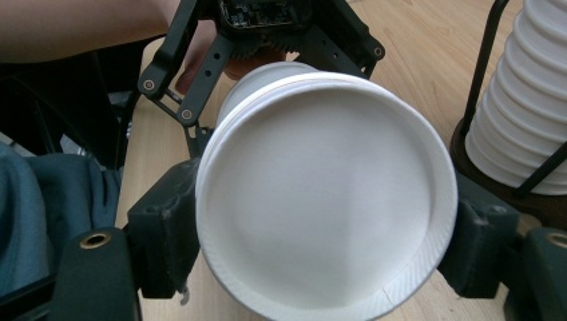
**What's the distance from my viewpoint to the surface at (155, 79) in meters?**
0.156 metres.

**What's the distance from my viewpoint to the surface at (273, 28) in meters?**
0.158 metres.

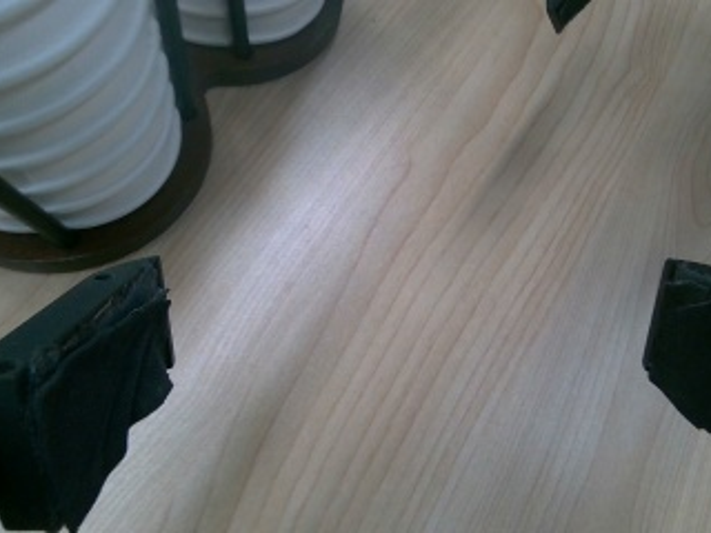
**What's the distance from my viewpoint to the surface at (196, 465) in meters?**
0.155 metres.

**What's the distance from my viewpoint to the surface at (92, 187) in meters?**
0.145 metres.

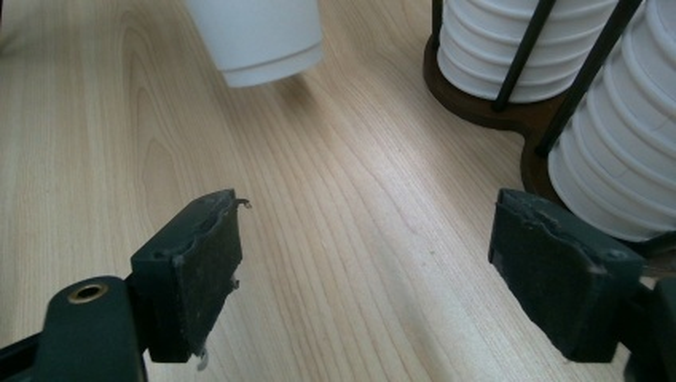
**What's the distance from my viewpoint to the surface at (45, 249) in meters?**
0.215 metres.

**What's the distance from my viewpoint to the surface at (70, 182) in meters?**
0.238 metres.

